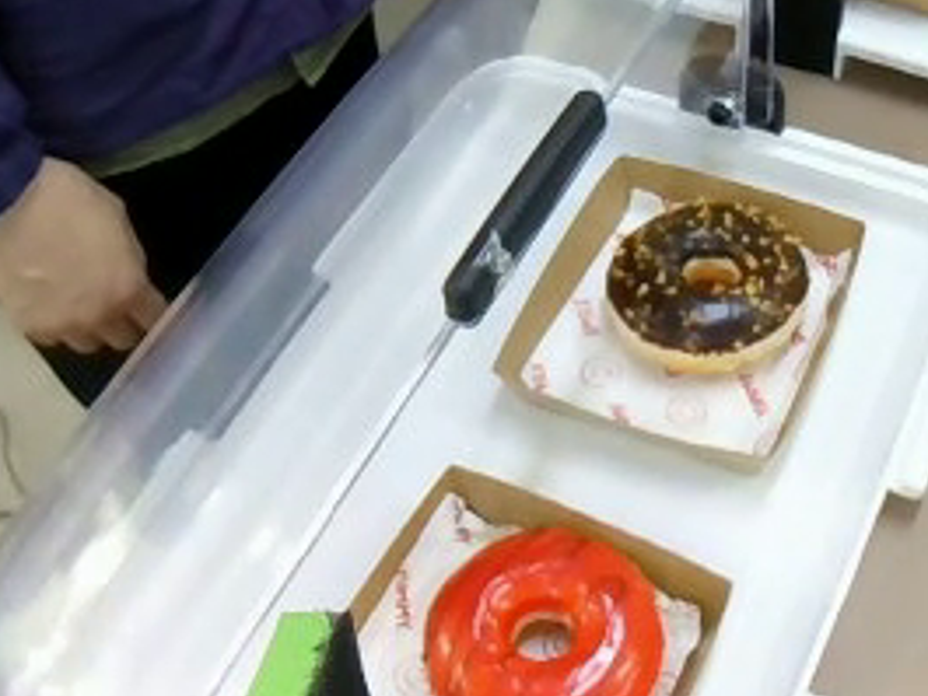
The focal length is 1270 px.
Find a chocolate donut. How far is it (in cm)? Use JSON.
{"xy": [709, 281], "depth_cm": 58.3}
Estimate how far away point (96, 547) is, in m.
0.502
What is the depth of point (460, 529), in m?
0.512
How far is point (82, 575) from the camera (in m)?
0.494
